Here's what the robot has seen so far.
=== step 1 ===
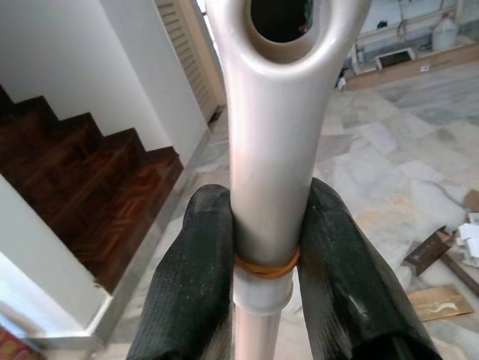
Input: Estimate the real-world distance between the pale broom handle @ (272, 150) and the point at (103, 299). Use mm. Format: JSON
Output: {"answer_mm": 1265}
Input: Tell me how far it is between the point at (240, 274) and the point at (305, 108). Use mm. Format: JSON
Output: {"answer_mm": 55}
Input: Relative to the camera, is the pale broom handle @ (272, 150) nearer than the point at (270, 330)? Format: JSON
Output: {"answer": true}
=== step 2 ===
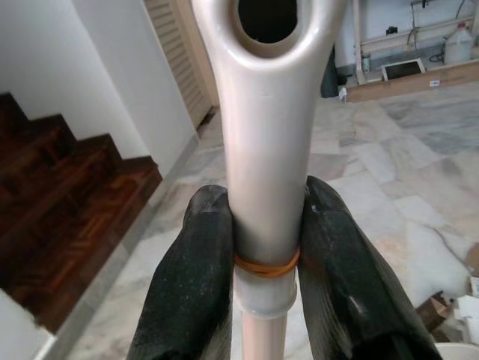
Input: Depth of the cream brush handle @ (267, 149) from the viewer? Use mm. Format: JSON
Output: {"answer_mm": 69}
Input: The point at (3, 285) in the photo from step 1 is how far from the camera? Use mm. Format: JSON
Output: {"answer_mm": 938}
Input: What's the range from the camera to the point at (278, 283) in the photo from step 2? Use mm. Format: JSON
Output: {"answer_mm": 92}
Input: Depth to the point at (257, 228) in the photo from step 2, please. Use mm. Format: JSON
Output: {"answer_mm": 81}
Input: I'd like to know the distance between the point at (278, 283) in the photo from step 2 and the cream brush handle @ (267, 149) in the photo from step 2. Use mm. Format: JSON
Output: {"answer_mm": 45}
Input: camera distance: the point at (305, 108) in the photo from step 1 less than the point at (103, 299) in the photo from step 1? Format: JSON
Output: {"answer": true}
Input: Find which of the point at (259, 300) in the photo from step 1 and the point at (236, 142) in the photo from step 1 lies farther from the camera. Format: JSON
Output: {"answer": "point at (259, 300) in the photo from step 1"}
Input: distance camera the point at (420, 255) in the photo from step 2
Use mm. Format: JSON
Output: {"answer_mm": 959}
